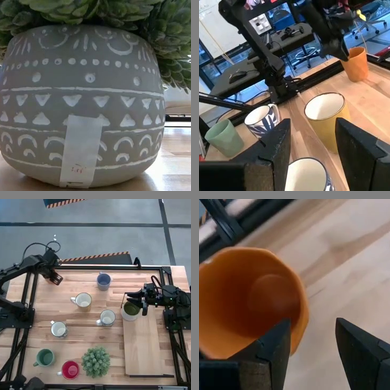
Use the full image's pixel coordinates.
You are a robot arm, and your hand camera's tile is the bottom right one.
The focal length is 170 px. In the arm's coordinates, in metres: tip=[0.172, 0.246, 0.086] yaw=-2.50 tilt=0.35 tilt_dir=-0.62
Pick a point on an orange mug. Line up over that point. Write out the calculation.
Orange mug: at (235, 300)
Spot straight below the gripper: (317, 310)
Error right in the image: about -0.092 m
Error up in the image: about 0.014 m
Image right, in the arm's axes = (cos(yaw), sin(yaw)) = (cos(-2.50), sin(-2.50)) = (-0.801, -0.598)
Image up, in the arm's axes = (-sin(yaw), cos(yaw)) = (0.598, -0.801)
Move = error right * image right + error up * image up = -0.092 * (-0.801, -0.598) + 0.014 * (0.598, -0.801) = (0.082, 0.044) m
Target = tip + move = (0.172, 0.246) + (0.082, 0.044) = (0.254, 0.290) m
Distance to move = sqrt(0.082^2 + 0.044^2) = 0.093 m
Lined up before the move (within 0.02 m)? 0.093 >= 0.02, so no
